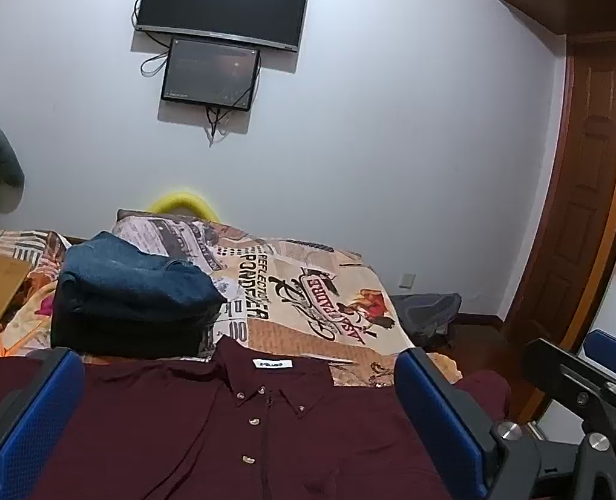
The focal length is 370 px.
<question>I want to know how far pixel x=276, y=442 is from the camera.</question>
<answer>0.39 metres</answer>
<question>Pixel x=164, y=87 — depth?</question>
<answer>1.40 metres</answer>
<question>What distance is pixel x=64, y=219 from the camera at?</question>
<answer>1.54 metres</answer>
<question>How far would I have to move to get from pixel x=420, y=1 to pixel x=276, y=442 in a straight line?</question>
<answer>2.00 metres</answer>
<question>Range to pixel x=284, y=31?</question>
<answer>1.44 metres</answer>
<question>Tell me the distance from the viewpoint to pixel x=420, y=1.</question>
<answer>1.56 metres</answer>
